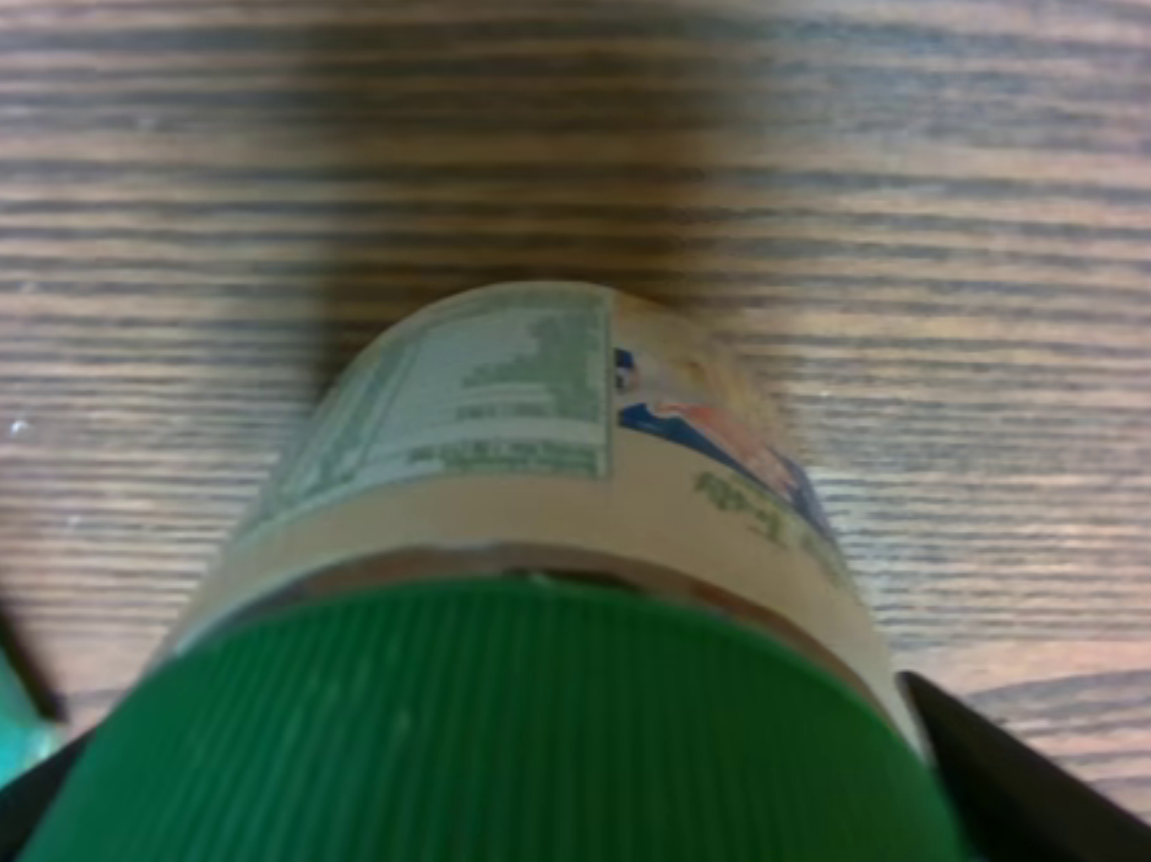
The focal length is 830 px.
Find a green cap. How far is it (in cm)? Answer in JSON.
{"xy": [477, 721], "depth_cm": 5.0}
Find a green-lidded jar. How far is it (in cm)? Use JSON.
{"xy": [523, 657], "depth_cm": 5.3}
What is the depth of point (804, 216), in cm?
10.1
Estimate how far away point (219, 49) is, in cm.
9.4
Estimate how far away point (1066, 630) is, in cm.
12.9
